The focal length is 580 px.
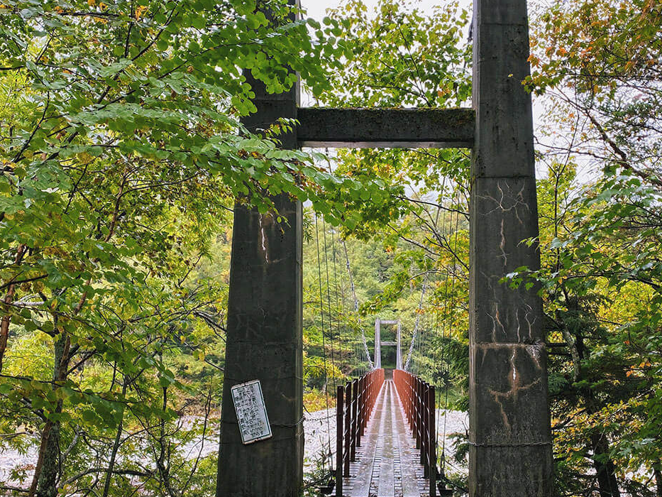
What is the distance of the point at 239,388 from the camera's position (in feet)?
15.0

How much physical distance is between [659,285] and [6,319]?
325 centimetres

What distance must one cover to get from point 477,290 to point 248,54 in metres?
2.69

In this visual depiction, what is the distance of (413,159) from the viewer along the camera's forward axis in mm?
7833

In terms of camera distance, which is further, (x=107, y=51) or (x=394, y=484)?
(x=394, y=484)

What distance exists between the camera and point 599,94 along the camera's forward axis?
5252 millimetres

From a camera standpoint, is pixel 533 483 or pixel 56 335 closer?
pixel 56 335

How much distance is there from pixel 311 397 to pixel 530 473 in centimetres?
565

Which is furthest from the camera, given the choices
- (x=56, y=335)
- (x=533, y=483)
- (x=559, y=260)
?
(x=533, y=483)

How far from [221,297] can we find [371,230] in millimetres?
2547

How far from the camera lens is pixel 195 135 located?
6.95ft

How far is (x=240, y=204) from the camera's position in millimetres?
4651

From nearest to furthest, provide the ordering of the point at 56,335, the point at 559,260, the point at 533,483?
1. the point at 56,335
2. the point at 559,260
3. the point at 533,483

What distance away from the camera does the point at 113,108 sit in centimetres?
185

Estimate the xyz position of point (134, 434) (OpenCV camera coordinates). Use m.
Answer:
(-1.35, 1.29, 4.20)

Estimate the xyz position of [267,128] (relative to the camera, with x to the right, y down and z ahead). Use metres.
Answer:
(-0.49, -0.95, 4.72)

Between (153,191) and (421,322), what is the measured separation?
70.2 ft

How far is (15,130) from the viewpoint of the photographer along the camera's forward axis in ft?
8.60

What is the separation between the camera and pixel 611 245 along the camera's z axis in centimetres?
497

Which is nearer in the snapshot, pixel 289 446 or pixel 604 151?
pixel 289 446

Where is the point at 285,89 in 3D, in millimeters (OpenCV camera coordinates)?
(-275, -988, 3678)

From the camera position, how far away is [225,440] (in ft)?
15.0

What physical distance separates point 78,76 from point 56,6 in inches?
29.4
